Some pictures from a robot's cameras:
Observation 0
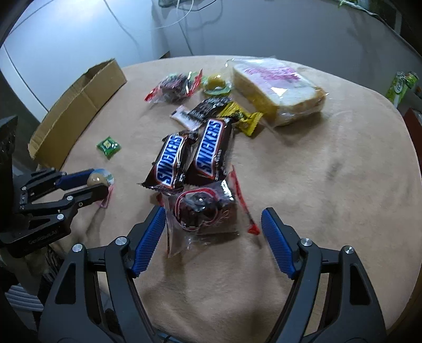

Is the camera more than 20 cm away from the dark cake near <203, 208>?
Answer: nope
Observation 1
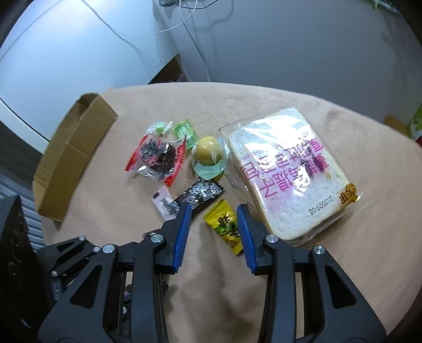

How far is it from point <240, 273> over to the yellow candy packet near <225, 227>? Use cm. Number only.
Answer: 4.4
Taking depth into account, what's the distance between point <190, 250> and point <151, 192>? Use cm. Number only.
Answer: 7.9
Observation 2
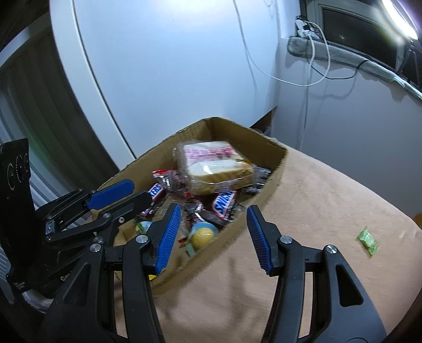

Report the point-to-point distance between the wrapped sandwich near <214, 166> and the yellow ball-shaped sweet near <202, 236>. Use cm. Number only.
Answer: 7.9
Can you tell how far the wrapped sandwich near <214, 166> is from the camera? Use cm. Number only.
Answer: 18.7
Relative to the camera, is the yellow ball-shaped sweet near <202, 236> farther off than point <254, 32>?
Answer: nope
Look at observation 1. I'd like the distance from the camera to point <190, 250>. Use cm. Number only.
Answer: 13.5
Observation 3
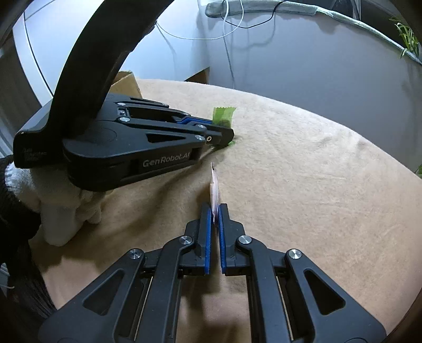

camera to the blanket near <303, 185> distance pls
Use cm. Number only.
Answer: 12.8
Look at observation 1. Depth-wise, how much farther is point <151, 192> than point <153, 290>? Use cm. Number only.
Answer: 12.9
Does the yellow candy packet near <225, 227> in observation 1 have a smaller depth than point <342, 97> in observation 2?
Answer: yep
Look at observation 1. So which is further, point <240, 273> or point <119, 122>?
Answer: point <119, 122>
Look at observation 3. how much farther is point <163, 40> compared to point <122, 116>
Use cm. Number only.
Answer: 33.1
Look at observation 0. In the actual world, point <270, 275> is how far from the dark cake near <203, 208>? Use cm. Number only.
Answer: 7.5
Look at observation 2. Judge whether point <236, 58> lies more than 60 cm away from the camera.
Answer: nope
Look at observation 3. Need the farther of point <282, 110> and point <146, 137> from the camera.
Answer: point <282, 110>
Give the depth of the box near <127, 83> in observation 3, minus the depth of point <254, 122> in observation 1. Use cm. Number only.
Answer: 7.7
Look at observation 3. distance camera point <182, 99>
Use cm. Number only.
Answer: 24.0
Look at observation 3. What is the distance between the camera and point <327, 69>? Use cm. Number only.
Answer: 36.0
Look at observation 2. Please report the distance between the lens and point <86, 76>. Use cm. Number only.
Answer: 15.3
